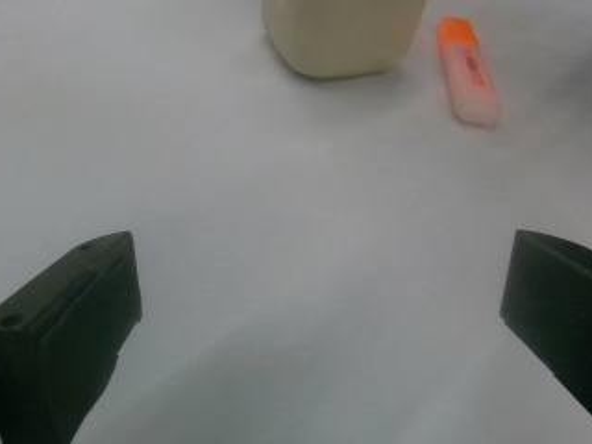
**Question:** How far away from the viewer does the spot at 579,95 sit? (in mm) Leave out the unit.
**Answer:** 274

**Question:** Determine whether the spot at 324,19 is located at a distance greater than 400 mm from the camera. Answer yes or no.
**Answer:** no

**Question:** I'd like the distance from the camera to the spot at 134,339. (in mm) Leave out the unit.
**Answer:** 133

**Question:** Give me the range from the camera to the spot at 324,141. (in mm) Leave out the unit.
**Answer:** 210

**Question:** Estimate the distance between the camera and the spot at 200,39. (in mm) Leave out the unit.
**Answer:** 262

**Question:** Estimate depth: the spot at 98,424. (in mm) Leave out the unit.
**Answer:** 116

